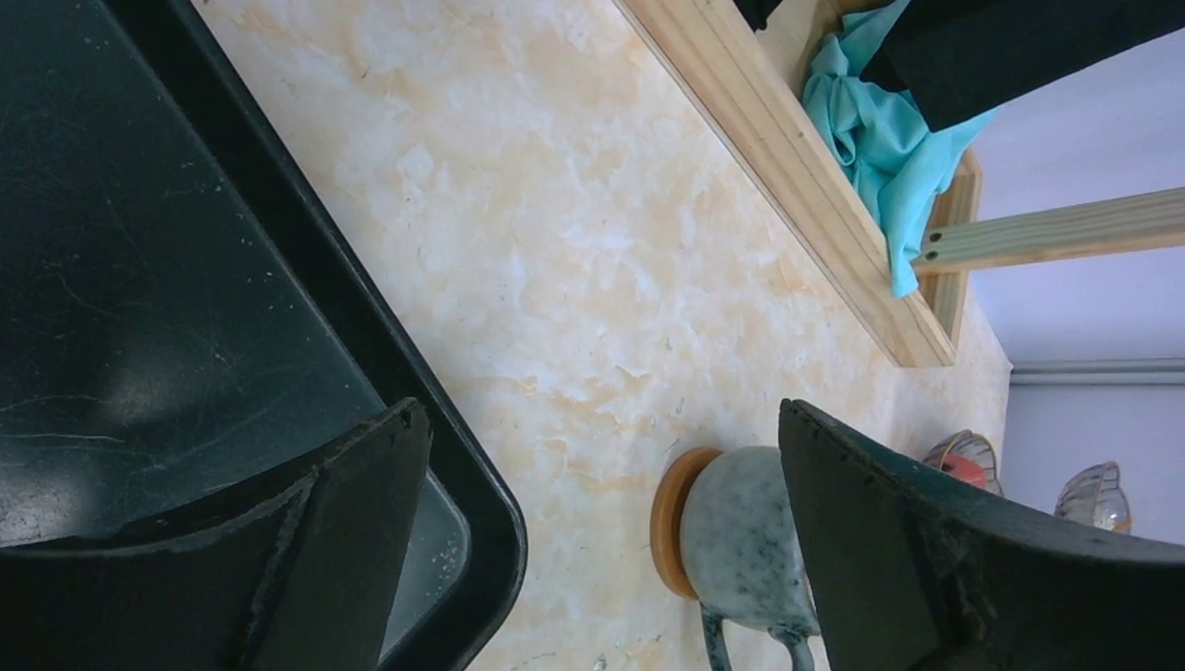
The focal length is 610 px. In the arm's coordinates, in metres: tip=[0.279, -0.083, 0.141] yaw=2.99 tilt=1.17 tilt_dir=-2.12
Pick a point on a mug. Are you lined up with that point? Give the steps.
Mug: pixel (738, 537)
Spot straight below the gripper: (388, 418)
Offset right in the picture ≈ 0.155 m
Offset up in the picture ≈ -0.056 m
Picture right, in the arm's axes = (cos(yaw), sin(yaw)) = (cos(2.99), sin(2.99)) = (-0.989, 0.151)
Picture up, in the arm's axes = (-sin(yaw), cos(yaw)) = (-0.151, -0.989)
Move = offset right × picture right + offset up × picture up = 0.155 × (-0.989, 0.151) + (-0.056) × (-0.151, -0.989) = (-0.145, 0.079) m
Goal = tip + move = (0.279, -0.083) + (-0.145, 0.079) = (0.134, -0.004) m
Length of the move = √((-0.145)² + 0.079²) = 0.165 m
Lined up (within 0.02 m)? 0.165 ≥ 0.02, so no
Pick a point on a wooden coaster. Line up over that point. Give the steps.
Wooden coaster: pixel (689, 464)
Spot straight below the gripper: (388, 418)
Offset right in the picture ≈ 0.183 m
Offset up in the picture ≈ -0.025 m
Picture right, in the arm's axes = (cos(yaw), sin(yaw)) = (cos(2.99), sin(2.99)) = (-0.989, 0.151)
Picture up, in the arm's axes = (-sin(yaw), cos(yaw)) = (-0.151, -0.989)
Move = offset right × picture right + offset up × picture up = 0.183 × (-0.989, 0.151) + (-0.025) × (-0.151, -0.989) = (-0.177, 0.052) m
Goal = tip + move = (0.279, -0.083) + (-0.177, 0.052) = (0.102, -0.031) m
Length of the move = √((-0.177)² + 0.052²) = 0.184 m
Lined up to begin with (within 0.02 m)? 0.184 ≥ 0.02, so no
